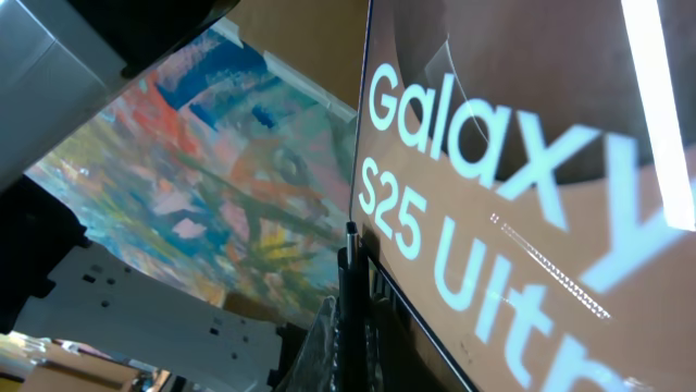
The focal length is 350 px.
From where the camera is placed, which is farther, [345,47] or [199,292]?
[199,292]

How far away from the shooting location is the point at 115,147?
1022 mm

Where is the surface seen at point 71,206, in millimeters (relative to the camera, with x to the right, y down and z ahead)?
(-1015, 45, 1297)

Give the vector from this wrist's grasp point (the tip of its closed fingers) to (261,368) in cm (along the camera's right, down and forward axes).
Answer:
(-7.2, 11.7, 21.0)

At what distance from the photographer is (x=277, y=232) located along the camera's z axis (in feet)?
3.927

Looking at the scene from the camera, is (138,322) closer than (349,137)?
Yes

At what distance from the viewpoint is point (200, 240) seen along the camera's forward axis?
131.6cm

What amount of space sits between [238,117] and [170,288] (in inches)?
24.74

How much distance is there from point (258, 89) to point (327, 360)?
802 mm

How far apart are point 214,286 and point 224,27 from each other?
120.9 centimetres

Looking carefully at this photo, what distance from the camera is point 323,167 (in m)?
0.938

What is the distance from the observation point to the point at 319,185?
3.266 feet

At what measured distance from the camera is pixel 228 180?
1.045 meters

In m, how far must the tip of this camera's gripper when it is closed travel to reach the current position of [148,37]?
0.133

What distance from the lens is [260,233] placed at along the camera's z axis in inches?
48.04

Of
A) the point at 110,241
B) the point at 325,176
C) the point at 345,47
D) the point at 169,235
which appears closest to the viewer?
the point at 345,47

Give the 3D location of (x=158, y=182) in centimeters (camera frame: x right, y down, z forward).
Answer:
(-58.7, -3.7, 110.7)

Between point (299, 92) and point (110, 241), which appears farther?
point (110, 241)

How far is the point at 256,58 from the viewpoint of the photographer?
29.19 inches

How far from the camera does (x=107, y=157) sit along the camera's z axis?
3.483ft

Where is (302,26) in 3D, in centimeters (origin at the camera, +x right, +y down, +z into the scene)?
(-7.9, -31.7, 66.7)

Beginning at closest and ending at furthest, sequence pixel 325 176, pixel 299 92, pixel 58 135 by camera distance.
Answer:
1. pixel 58 135
2. pixel 299 92
3. pixel 325 176

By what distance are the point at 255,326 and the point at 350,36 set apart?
546 millimetres

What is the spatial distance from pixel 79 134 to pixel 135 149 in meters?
0.167

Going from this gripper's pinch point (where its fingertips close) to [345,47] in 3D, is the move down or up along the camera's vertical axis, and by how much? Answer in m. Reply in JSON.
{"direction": "up", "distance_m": 0.318}

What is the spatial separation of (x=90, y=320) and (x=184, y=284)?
1520mm
